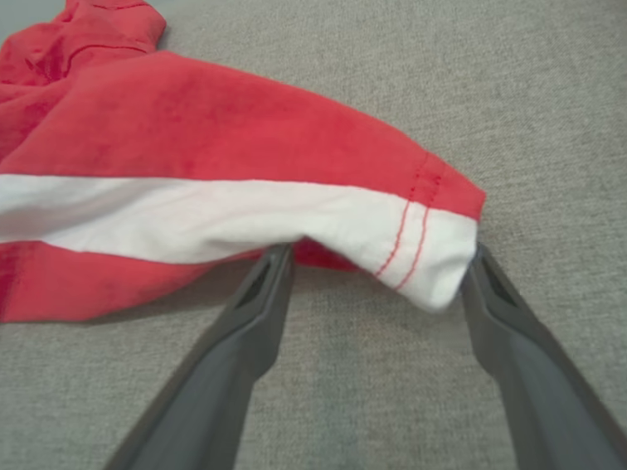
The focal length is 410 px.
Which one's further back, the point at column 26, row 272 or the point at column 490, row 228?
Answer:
the point at column 26, row 272
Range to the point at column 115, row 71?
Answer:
6.0 inches
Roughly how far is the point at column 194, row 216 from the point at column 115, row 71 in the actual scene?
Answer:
2.7 inches
